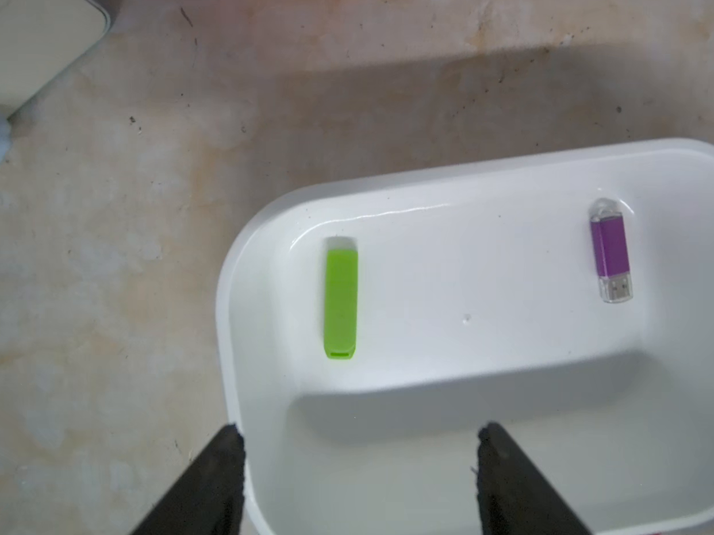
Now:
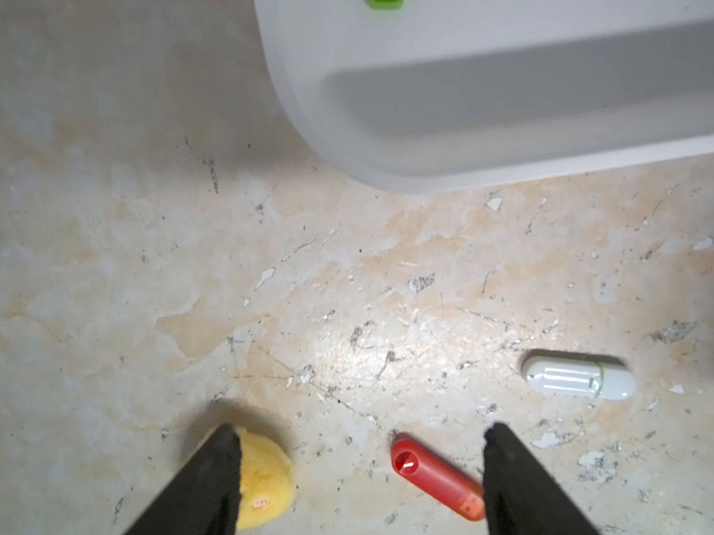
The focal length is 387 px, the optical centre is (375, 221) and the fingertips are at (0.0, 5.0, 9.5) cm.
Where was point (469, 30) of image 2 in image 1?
[406, 367]
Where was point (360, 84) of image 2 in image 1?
[315, 410]
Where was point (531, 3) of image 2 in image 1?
[452, 348]
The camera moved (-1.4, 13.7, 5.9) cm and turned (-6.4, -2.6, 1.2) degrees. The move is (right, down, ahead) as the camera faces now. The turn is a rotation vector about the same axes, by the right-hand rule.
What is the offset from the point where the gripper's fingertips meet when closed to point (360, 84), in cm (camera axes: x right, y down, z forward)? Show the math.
Match in image 1: (315, 410)
Lens distortion: small, but non-square pixels can throw off triangulation
Estimated depth ~ 18.1 cm
Right of the camera ~ -0.7 cm
Down from the camera ~ -6.0 cm
Offset = (right, down, depth) - fingertips = (-0.7, -6.0, 18.1) - (0.0, 5.0, 9.5) = (-0.7, -11.0, 8.6) cm
If I closed now, would that point be between the fingertips? no
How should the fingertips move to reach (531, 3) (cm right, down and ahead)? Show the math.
Match in image 1: (452, 348)
Lens distortion: small, but non-square pixels can throw off triangulation
Estimated depth ~ 17.5 cm
Right of the camera ~ 7.1 cm
Down from the camera ~ -9.3 cm
Offset = (right, down, depth) - fingertips = (7.1, -9.3, 17.5) - (0.0, 5.0, 9.5) = (7.1, -14.3, 8.0) cm
If I closed now, would that point be between the fingertips? no
